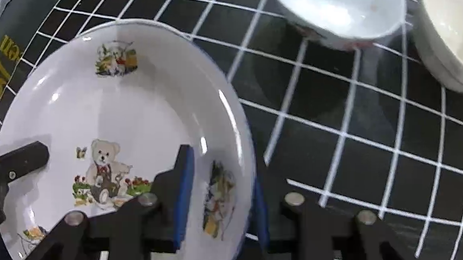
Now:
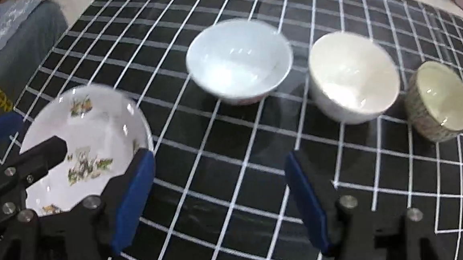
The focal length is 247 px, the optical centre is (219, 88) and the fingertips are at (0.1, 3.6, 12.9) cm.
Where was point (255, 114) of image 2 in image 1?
[351, 67]
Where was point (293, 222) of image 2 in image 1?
[400, 215]
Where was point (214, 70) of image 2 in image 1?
[298, 3]
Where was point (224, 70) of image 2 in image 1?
[310, 3]
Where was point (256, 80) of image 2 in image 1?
[353, 21]
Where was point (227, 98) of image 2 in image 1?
[331, 38]
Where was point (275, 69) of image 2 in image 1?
[376, 12]
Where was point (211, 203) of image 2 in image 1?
[297, 189]
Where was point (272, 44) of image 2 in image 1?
out of view
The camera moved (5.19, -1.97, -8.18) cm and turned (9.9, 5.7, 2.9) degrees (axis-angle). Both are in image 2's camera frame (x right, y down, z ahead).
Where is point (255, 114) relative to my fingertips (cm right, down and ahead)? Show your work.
Match in image 1: (351, 67)
Lens distortion: too large to triangulate
Depth ≈ 28.1 cm
Right of the camera = (x - centre x) * depth / focal length = (255 - 219) * 28.1 / 247 = 4.1 cm
Down from the camera = (y - centre y) * depth / focal length = (114 - 88) * 28.1 / 247 = 3.0 cm
Offset = (right, down, depth) - fingertips = (4.1, 3.0, 28.1) - (0.1, 3.6, 12.9) = (4.0, -0.6, 15.2) cm
Between the fingers? no
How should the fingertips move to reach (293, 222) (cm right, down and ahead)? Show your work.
Match in image 1: (400, 215)
Lens distortion: too large to triangulate
Depth ≈ 20.8 cm
Right of the camera ≈ 7.2 cm
Down from the camera ≈ 13.0 cm
Offset = (right, down, depth) - fingertips = (7.2, 13.0, 20.8) - (0.1, 3.6, 12.9) = (7.1, 9.4, 7.9) cm
Between the fingers? no
